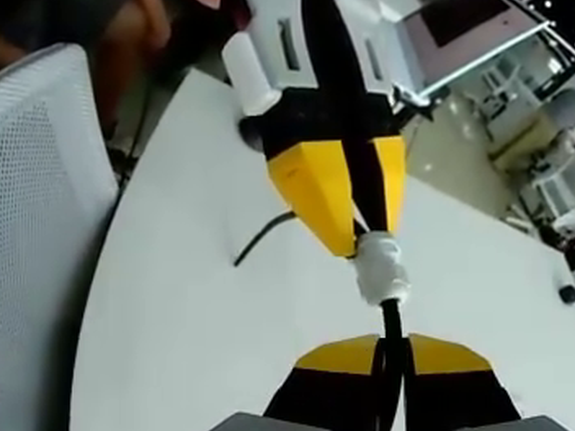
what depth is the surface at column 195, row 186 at Around 15.4in.
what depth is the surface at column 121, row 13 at Around 29.2in.
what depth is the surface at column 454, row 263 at Around 21.7in.
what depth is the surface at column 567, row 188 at Around 83.9in.
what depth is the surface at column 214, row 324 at Around 12.5in.
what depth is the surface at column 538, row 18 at Around 13.8in.
